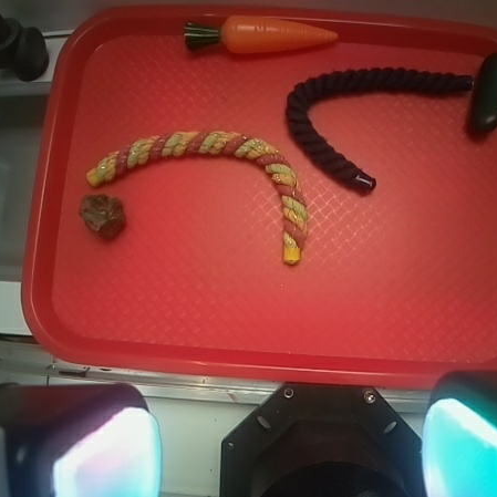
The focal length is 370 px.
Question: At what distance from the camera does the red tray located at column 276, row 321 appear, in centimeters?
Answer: About 28.7 centimeters

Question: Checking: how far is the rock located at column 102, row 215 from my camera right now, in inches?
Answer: About 10.7 inches

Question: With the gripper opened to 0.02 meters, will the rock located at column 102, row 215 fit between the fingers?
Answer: No

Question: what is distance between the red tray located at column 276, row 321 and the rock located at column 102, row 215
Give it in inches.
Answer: About 6.1 inches

